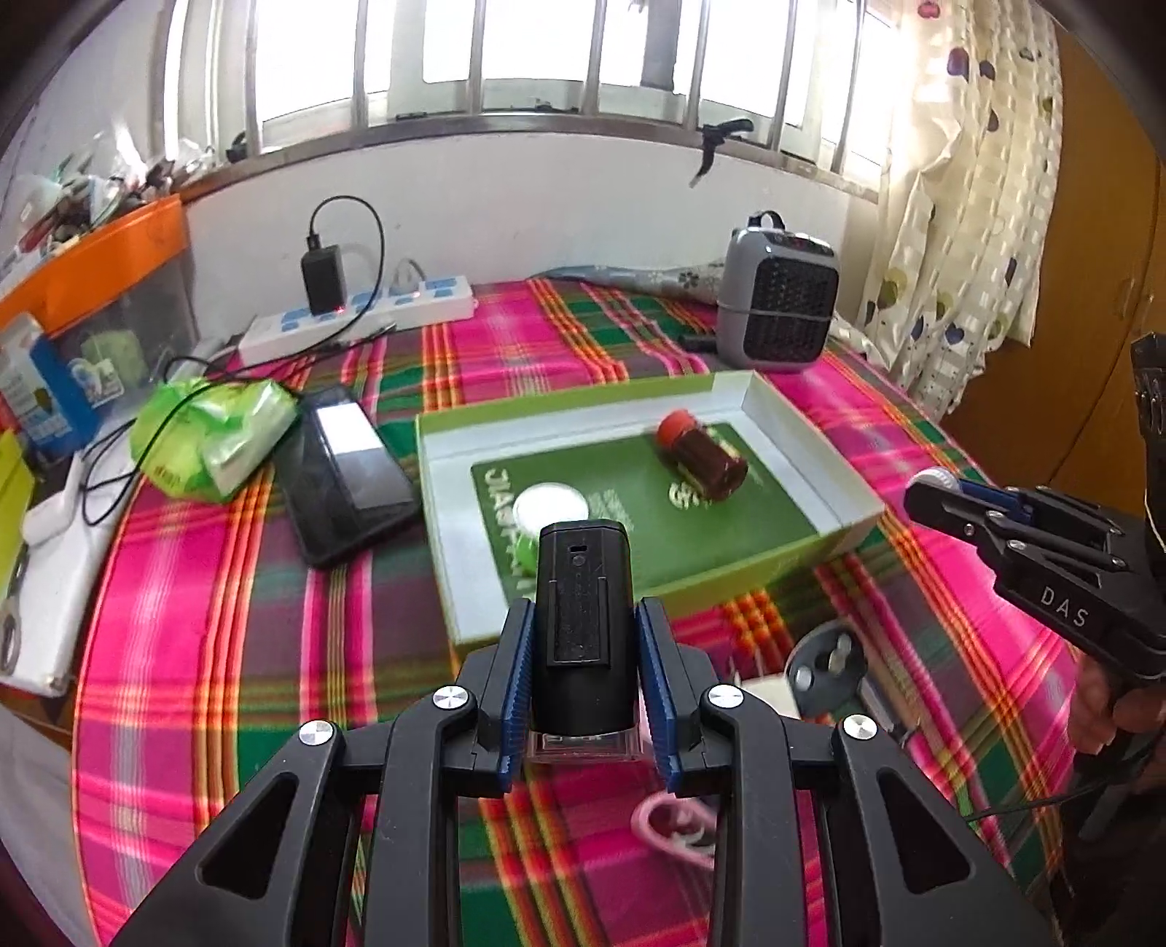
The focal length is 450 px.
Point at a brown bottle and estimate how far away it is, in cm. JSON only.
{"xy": [714, 471], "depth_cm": 24.2}
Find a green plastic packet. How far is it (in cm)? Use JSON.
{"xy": [224, 432], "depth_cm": 21.2}
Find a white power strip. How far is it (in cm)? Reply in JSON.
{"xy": [443, 301], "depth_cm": 40.2}
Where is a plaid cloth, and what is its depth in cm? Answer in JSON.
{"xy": [216, 642], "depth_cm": 16.7}
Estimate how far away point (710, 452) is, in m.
0.25
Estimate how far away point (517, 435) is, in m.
0.28
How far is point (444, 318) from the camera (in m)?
0.41
